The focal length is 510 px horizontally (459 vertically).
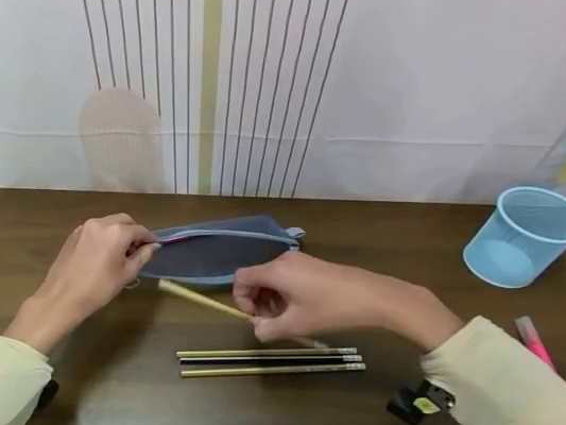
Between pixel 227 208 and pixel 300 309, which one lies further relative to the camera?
pixel 227 208

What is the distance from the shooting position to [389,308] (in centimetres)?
39.2

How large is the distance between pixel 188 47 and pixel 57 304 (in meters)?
0.311

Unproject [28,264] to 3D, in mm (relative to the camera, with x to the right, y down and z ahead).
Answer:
(-309, 70, 573)

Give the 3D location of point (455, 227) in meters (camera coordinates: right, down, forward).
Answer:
(0.226, 0.023, 0.740)

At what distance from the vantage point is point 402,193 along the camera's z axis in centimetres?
72.2

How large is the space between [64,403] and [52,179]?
0.335 metres

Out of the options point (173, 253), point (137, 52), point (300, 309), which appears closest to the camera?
point (300, 309)

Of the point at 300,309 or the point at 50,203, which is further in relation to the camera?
the point at 50,203

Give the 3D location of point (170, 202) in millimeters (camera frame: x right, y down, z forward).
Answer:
(-153, -15, 677)

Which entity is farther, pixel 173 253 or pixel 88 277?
pixel 173 253

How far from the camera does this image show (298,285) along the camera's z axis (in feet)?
1.322

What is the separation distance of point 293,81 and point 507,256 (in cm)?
33.3

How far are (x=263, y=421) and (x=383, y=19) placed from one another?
1.414ft

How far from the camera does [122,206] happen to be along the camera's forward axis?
0.664 meters

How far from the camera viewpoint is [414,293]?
0.408 m

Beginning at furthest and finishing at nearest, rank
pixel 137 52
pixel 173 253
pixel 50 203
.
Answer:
1. pixel 50 203
2. pixel 173 253
3. pixel 137 52

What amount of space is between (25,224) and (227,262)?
27.4 cm

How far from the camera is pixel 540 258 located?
64.5cm

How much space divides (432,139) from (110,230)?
15.57 inches

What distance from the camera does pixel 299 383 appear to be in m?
0.517

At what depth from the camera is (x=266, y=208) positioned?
2.282ft

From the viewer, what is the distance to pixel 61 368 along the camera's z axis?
49.3 cm
